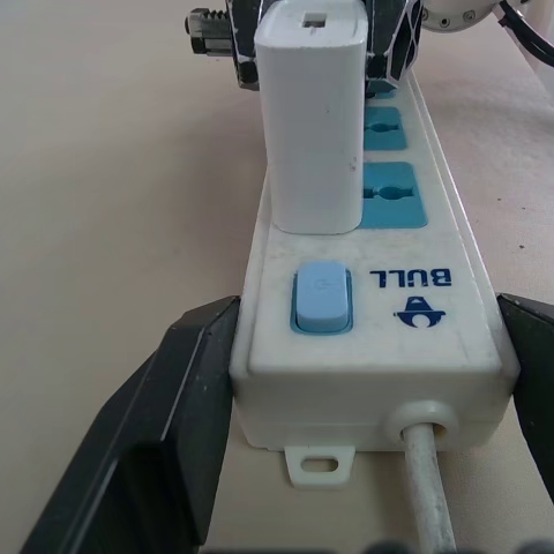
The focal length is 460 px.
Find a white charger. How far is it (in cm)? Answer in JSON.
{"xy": [313, 115], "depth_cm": 9.2}
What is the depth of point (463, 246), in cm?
11.0
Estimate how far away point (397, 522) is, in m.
0.096
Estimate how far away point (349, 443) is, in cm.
10.1
